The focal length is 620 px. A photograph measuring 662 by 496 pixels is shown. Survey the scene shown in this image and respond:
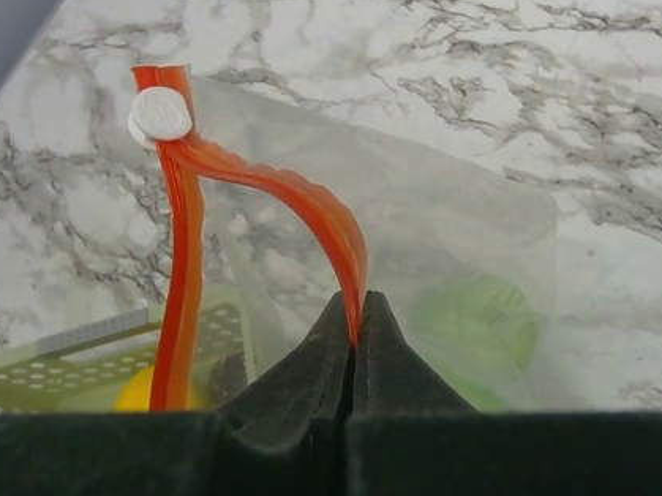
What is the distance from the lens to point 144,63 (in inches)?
23.04

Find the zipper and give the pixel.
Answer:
[335, 237]

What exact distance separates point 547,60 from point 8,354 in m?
0.42

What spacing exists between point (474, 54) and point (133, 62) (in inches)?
12.65

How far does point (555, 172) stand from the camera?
41.1 centimetres

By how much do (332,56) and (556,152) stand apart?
20.5 cm

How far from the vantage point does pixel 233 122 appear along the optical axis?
523 mm

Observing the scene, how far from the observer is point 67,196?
560 millimetres

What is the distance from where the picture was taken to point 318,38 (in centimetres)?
52.4

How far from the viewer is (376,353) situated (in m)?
0.10

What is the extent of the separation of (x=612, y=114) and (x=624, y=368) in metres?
0.17

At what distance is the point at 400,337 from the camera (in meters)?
0.11

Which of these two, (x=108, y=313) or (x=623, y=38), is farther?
(x=108, y=313)

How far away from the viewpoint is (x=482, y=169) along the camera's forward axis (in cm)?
43.0

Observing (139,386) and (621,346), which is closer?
(621,346)

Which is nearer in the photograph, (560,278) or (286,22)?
(560,278)

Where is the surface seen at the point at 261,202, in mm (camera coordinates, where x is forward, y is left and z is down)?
(484, 53, -35)

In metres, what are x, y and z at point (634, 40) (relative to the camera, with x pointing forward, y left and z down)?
(0.422, -0.218, -0.150)
